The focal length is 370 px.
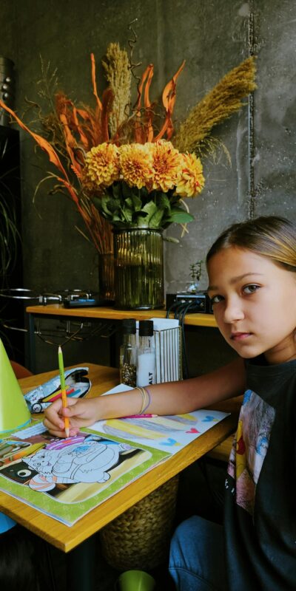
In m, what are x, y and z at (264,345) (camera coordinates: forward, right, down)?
(0.62, 0.20, 0.08)

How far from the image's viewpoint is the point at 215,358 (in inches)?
70.4

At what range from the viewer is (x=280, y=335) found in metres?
0.61

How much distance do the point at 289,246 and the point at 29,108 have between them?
2.31 meters

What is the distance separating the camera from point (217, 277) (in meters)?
0.66

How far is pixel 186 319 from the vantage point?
3.72 feet

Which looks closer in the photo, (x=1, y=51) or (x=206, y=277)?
(x=206, y=277)

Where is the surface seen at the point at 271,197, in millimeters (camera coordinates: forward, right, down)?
(1563, 523, -416)

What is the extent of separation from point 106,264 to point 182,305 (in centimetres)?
56

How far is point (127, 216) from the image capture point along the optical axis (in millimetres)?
1255

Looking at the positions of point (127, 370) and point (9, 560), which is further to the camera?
point (127, 370)

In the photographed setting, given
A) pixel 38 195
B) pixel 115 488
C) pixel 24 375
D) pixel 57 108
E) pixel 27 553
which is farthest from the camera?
pixel 38 195

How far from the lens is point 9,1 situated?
2697 mm

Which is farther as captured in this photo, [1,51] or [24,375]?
[1,51]

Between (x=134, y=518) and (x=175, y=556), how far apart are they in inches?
11.7

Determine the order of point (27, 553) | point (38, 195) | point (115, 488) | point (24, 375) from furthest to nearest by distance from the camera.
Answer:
point (38, 195) > point (24, 375) > point (27, 553) > point (115, 488)

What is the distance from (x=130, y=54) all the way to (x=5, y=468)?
2.14 meters

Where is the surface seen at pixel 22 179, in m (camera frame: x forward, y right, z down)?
(2.65, -0.90, -0.83)

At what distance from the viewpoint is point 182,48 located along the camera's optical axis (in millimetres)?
1813

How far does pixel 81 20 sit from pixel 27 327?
2005 mm

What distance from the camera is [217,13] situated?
169 cm

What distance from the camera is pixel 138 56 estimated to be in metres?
1.97

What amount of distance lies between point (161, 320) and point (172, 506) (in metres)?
0.55
